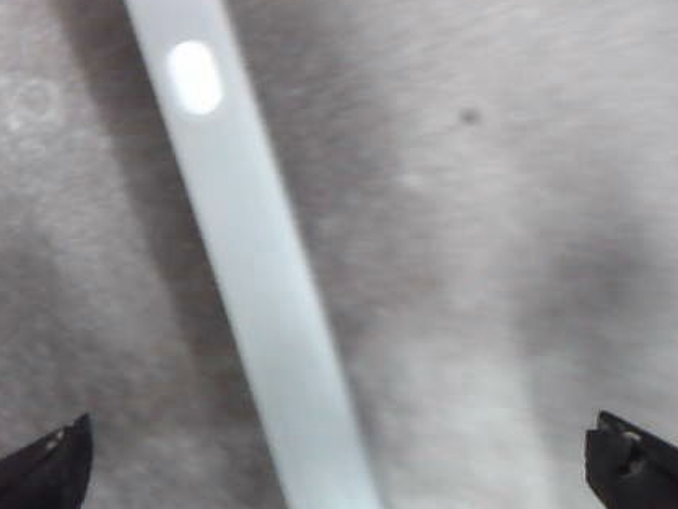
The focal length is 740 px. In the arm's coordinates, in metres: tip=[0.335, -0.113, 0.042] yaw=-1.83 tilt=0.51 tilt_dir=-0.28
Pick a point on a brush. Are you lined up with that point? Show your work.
Brush: at (251, 293)
Spot straight below the gripper: (342, 436)
Gap right in the image ≈ -0.019 m
Gap up in the image ≈ 0.030 m
Image right, in the arm's axes = (cos(yaw), sin(yaw)) = (cos(-1.83), sin(-1.83)) = (-0.256, -0.967)
Image up, in the arm's axes = (-sin(yaw), cos(yaw)) = (0.967, -0.256)
Move = gap right × image right + gap up × image up = -0.019 × (-0.256, -0.967) + 0.030 × (0.967, -0.256) = (0.034, 0.011) m
New position = tip + move = (0.335, -0.113) + (0.034, 0.011) = (0.369, -0.102) m
Length of the move = √(0.034² + 0.011²) = 0.036 m
Lined up (within 0.02 m)? 0.036 ≥ 0.02, so no
